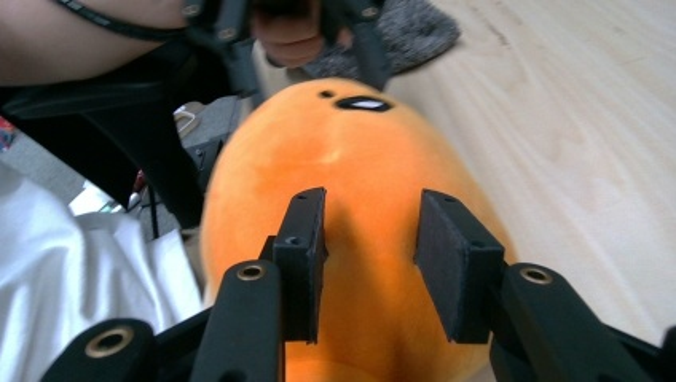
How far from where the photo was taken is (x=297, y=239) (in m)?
0.073

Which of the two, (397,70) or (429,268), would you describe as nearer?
(429,268)

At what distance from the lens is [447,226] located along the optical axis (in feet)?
0.258

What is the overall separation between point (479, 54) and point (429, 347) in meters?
0.297

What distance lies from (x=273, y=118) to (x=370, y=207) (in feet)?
0.223

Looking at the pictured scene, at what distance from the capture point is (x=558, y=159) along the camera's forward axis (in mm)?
220

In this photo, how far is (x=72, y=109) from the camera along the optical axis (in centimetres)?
38.7

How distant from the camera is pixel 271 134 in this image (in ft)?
0.453

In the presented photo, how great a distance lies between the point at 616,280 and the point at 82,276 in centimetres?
36.4

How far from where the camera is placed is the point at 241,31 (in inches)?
6.88

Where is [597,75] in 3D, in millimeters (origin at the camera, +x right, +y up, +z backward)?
(196, 87, -260)

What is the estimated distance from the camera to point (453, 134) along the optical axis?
0.260 metres

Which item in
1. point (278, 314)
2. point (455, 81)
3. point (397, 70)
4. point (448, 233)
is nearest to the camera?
point (278, 314)

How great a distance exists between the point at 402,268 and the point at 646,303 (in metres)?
0.138

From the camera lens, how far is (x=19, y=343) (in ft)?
0.769

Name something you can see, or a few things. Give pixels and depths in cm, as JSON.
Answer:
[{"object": "plush", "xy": [351, 159], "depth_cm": 12.0}]

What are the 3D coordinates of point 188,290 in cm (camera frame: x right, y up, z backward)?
(-13.7, -9.2, -31.9)

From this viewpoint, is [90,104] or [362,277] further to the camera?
[90,104]
